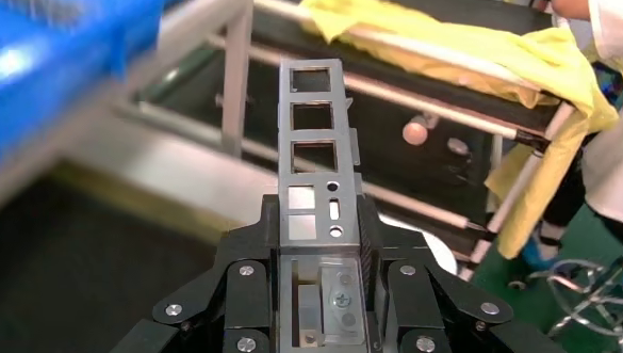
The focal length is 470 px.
<question>Of point column 465, row 174 and point column 517, row 197, is the latter farther from the camera? Reply YES or NO.</question>
<answer>NO</answer>
<question>Check whether the distance from the camera to point column 141, row 59 exceeds 23cm. Reply YES or NO.</question>
<answer>YES</answer>
<question>Now find how far point column 141, row 59 is from point column 517, row 197.</question>
<answer>86.2cm</answer>
<question>Point column 195, row 157 and point column 344, row 250: which one is nearer to the camera?</question>
<answer>Point column 344, row 250</answer>
<question>which one is more distant point column 555, row 69 or point column 261, row 255</question>
<answer>Point column 555, row 69</answer>
